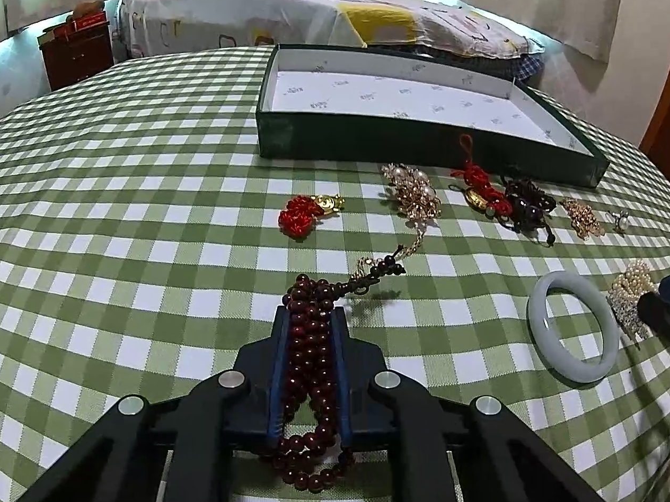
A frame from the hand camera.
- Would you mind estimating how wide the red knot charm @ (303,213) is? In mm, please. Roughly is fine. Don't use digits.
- Eighteen millimetres.
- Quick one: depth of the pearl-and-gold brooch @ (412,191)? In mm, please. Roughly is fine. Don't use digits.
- One hundred eighty-four millimetres.
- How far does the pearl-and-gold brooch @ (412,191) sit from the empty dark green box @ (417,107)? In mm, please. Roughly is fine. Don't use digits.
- One hundred sixty-six millimetres.
